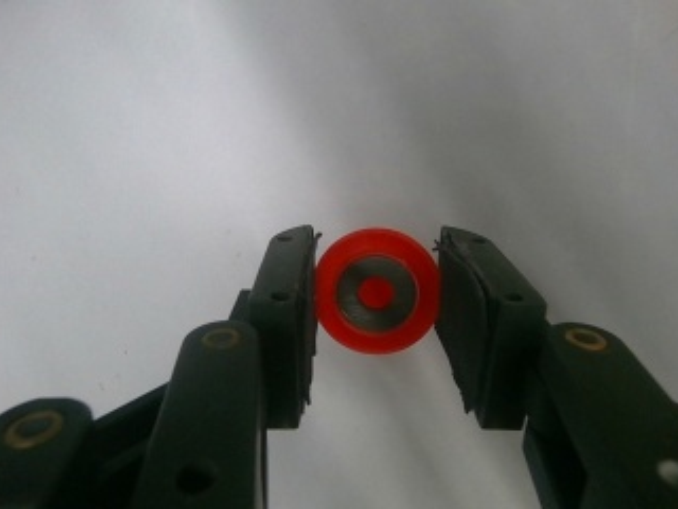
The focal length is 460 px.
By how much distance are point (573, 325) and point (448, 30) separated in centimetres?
10.3

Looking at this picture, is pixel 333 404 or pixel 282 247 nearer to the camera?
pixel 282 247

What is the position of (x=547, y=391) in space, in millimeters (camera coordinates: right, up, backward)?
(32, -21, -69)

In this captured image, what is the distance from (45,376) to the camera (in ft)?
0.475

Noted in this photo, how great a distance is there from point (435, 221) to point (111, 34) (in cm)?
11.9

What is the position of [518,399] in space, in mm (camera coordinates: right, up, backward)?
(31, -25, -79)

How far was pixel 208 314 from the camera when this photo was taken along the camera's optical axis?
0.142 m

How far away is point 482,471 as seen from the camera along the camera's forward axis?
0.136m

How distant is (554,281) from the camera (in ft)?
0.446

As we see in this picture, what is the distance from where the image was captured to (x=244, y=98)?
0.144m

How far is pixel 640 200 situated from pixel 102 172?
0.165 meters

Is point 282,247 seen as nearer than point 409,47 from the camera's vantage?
Yes

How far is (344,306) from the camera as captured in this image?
0.091m

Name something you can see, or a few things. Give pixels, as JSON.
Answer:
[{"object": "red ring", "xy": [378, 291]}]

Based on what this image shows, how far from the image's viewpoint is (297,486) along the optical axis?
0.456 feet

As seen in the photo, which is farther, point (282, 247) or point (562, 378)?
point (282, 247)

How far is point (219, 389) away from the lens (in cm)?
6.2

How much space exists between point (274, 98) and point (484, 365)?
103 millimetres
